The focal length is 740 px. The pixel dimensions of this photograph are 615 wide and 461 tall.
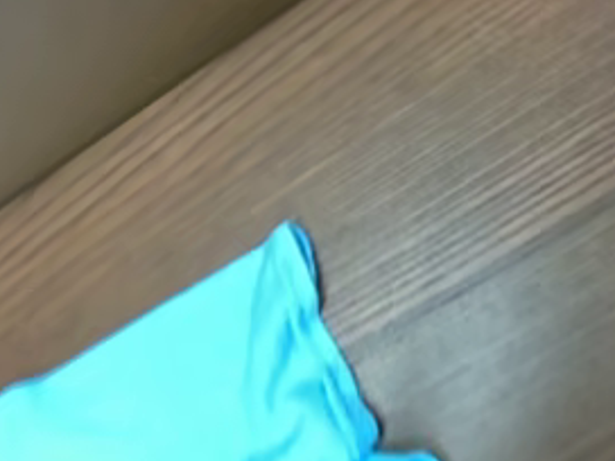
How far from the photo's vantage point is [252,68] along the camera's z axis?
385 millimetres

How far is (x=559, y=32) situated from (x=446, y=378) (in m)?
0.169

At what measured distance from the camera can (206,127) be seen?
0.384 meters

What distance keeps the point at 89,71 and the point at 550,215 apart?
0.742 ft

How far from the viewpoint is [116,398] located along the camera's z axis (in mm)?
365

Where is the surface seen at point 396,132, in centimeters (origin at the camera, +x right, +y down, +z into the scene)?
(4.3, -4.7, 35.6)

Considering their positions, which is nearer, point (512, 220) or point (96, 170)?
point (512, 220)

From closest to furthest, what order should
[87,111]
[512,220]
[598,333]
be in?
[598,333] < [512,220] < [87,111]

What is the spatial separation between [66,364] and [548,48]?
284mm

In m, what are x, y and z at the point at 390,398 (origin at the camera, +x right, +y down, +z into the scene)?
(0.038, 0.076, 0.329)

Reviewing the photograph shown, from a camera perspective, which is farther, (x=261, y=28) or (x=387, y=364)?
(x=261, y=28)

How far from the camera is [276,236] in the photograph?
35.3 cm

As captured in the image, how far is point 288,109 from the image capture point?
0.374 meters

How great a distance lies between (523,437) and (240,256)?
0.512ft

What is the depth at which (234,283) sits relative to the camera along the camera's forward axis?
36.0cm

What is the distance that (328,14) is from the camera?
0.380m

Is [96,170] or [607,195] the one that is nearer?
[607,195]

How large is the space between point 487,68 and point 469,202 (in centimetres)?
6.6

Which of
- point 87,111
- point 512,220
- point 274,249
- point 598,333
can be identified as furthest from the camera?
point 87,111

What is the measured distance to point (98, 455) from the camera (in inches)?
14.22

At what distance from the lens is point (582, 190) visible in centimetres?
32.6

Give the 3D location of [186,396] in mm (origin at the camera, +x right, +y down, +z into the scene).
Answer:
(-59, 81, 355)

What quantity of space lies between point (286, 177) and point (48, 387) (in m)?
0.163
